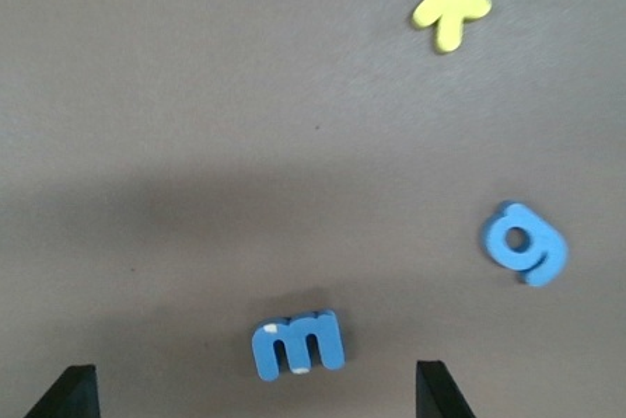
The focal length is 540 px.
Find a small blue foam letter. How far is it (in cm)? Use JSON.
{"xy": [539, 257], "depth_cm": 21.5}
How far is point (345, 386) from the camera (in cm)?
22.9
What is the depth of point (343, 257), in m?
0.224
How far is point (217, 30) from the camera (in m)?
0.217
